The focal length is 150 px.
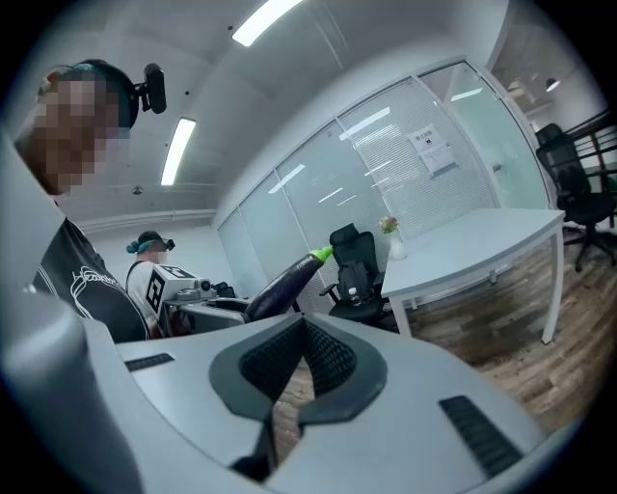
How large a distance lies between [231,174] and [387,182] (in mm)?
2840

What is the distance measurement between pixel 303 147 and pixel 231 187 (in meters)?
1.773

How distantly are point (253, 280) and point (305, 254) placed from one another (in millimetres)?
1432

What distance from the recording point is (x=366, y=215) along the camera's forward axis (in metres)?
1.536

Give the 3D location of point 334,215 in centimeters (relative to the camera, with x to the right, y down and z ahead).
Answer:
(33.2, -33.7, 173.9)

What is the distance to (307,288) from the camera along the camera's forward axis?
2.126 metres

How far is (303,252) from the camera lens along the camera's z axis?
6.729 feet

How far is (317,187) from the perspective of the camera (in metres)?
1.781

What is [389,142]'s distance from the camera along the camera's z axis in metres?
1.243

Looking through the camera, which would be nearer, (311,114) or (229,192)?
(311,114)

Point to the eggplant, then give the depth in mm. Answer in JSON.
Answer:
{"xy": [286, 280], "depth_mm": 176}

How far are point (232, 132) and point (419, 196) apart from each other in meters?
3.316

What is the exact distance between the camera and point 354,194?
1565 millimetres

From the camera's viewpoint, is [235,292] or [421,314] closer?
[421,314]

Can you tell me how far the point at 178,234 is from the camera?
2672 mm

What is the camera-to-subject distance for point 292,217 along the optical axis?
205.1 cm

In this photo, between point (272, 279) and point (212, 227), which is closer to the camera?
point (272, 279)

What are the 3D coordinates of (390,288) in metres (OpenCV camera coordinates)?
(0.396, 0.215, 0.613)
